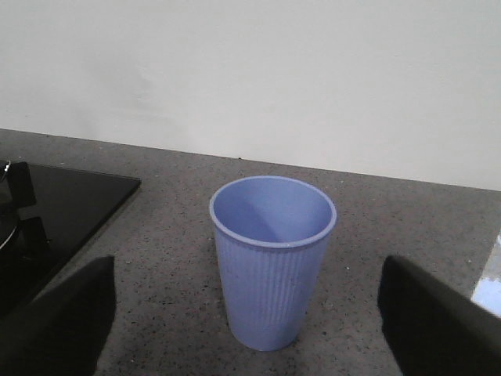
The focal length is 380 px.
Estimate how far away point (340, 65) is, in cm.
45.5
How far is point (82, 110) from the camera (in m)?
0.559
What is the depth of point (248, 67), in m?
0.480
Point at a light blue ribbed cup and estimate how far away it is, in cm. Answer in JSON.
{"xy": [270, 259], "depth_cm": 22.0}
